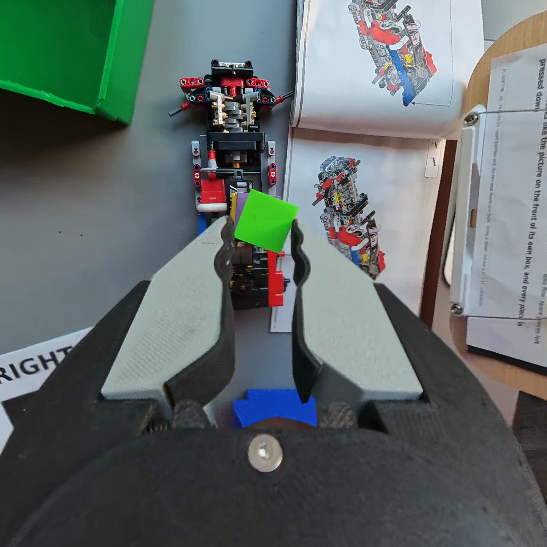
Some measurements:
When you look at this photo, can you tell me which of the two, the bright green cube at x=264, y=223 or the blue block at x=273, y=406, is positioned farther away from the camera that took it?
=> blue block
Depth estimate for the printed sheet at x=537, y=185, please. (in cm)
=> 26.0
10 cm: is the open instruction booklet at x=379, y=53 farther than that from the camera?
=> Yes
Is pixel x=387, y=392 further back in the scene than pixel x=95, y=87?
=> No
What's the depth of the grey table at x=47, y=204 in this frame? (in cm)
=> 29.6
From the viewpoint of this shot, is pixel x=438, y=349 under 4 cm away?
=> No
